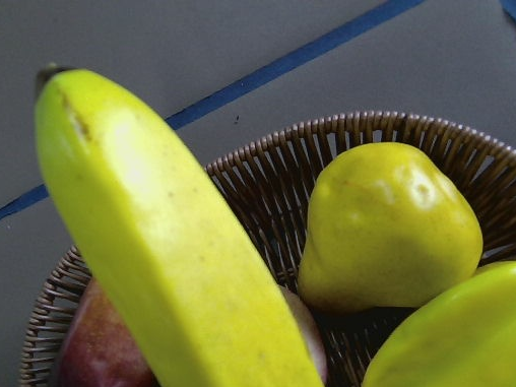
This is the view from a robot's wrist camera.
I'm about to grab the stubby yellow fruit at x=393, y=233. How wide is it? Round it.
about 3 in
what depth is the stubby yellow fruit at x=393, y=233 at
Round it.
about 7 in
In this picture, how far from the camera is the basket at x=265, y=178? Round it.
about 10 in
